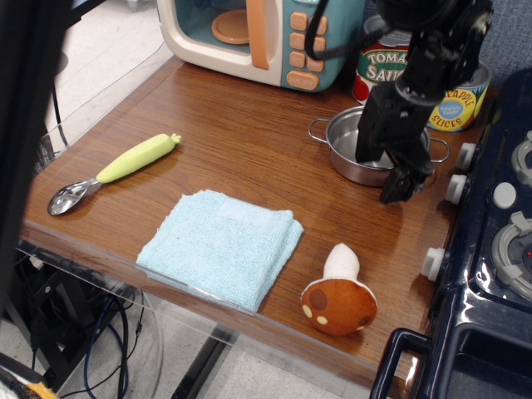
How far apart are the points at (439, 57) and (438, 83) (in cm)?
2.0
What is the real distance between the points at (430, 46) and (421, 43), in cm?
0.7
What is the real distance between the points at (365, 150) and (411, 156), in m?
0.079
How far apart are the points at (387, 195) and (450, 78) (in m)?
0.115
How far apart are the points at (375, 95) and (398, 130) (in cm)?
3.5
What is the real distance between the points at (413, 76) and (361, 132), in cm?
9.5
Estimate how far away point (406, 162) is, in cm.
43.3
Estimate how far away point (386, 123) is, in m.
0.398
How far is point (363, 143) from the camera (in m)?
0.477
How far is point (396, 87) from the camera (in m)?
0.395
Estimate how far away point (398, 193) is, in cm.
45.5
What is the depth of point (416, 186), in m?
0.418
